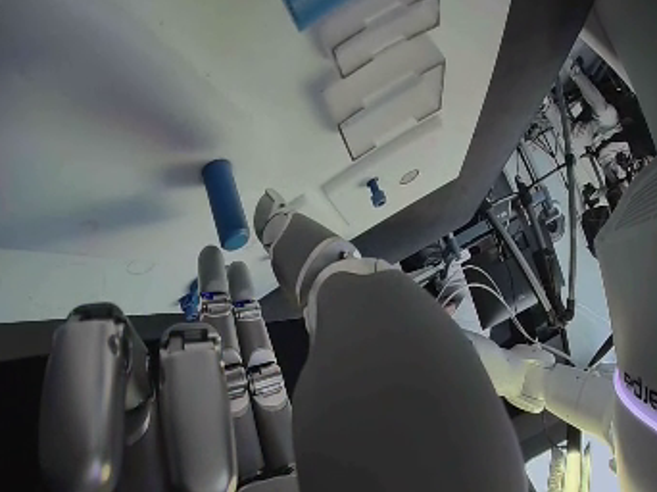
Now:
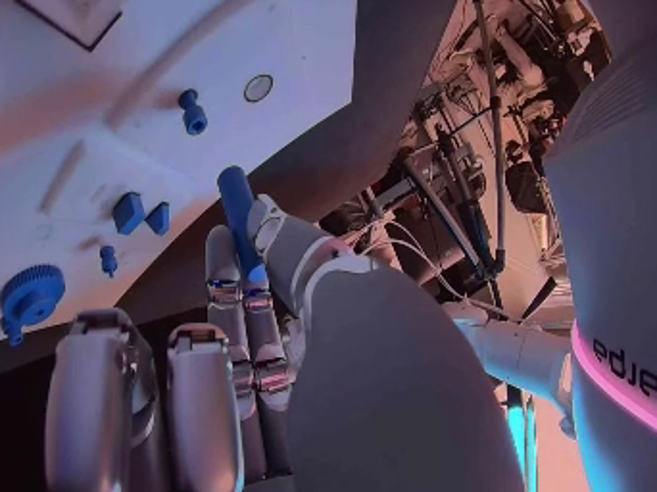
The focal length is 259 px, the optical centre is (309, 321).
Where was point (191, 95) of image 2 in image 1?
[375, 181]
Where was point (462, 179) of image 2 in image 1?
[538, 228]
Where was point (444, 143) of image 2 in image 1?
[524, 194]
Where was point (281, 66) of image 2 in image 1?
[424, 160]
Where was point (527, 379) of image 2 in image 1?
[583, 419]
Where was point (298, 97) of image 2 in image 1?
[427, 176]
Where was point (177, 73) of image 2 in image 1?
[371, 166]
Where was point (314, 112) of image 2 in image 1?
[433, 184]
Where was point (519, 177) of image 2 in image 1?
[596, 222]
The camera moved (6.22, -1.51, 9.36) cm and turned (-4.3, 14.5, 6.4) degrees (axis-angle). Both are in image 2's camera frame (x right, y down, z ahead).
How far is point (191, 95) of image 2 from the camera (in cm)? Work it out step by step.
In image 1: (375, 181)
Lens distortion: too large to triangulate
Depth by eye ≈ 12.3 cm
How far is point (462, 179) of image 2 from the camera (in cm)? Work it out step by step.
In image 1: (538, 228)
Lens distortion: too large to triangulate
Depth by eye ≈ 57.0 cm
